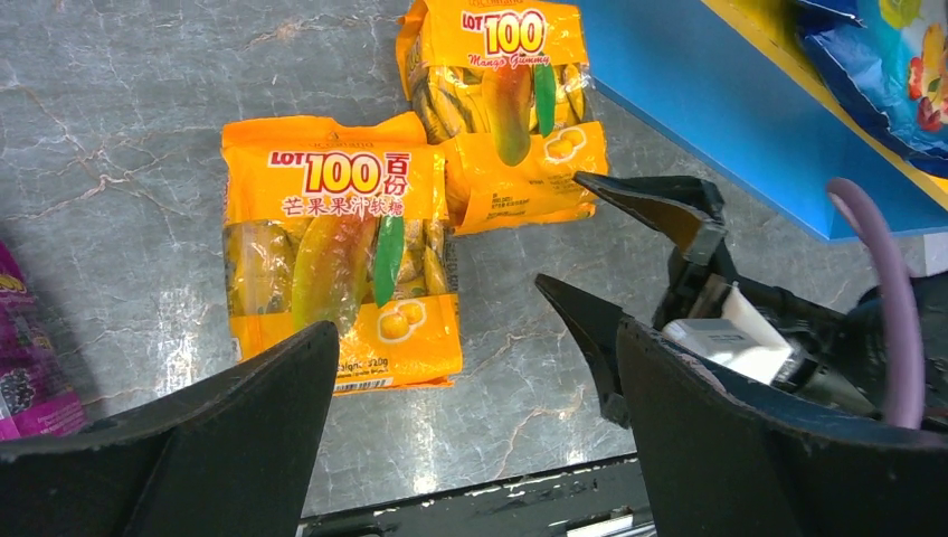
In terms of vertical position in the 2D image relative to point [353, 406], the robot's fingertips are further up.
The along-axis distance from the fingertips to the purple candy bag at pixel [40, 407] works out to 0.6 in.
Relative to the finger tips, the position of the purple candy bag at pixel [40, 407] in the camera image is lower.
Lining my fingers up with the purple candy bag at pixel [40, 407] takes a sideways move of 8.2 in left.
